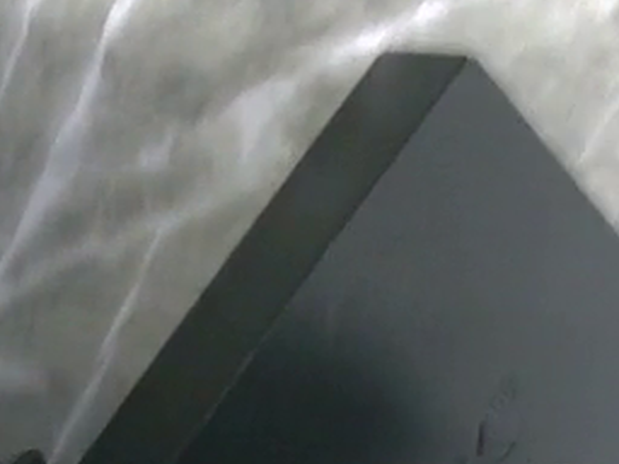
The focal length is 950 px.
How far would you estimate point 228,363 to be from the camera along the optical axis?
136 millimetres

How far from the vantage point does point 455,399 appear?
0.502 feet

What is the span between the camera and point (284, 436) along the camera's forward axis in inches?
5.44

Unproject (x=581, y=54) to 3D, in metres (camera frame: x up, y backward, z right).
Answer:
(0.034, -0.187, 0.052)

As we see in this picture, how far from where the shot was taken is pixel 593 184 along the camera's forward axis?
0.195 meters

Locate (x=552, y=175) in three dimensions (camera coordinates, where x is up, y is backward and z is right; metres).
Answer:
(0.009, -0.155, 0.039)

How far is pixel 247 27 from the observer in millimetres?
155

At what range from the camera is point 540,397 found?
16.2 centimetres

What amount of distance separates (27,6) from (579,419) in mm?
114

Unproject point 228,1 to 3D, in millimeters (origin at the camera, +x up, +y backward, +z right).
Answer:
(35, -153, -12)

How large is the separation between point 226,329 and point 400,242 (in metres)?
0.029

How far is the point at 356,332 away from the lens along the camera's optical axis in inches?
5.56

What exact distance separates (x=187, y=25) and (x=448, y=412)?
0.240ft

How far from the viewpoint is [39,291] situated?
0.480ft

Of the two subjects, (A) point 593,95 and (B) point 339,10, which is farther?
(A) point 593,95

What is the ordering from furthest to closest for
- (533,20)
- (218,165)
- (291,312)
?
(533,20) > (218,165) > (291,312)

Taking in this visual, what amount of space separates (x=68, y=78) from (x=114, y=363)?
0.045 meters

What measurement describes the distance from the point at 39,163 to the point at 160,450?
4.6cm

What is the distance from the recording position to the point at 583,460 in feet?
0.562

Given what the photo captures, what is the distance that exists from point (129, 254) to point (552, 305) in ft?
0.232

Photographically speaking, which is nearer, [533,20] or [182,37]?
[182,37]

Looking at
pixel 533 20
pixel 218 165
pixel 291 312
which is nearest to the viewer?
pixel 291 312
